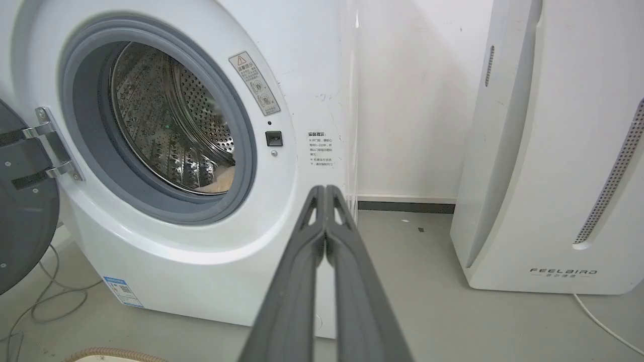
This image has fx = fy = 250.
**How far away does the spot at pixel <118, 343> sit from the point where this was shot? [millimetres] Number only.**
580

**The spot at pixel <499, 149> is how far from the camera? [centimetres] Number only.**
48.6

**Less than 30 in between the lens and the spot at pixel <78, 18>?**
yes

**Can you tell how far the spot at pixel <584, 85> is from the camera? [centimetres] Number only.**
36.3

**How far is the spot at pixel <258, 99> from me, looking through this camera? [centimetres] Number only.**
32.5

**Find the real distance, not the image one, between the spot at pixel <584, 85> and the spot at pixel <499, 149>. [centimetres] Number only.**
16.0

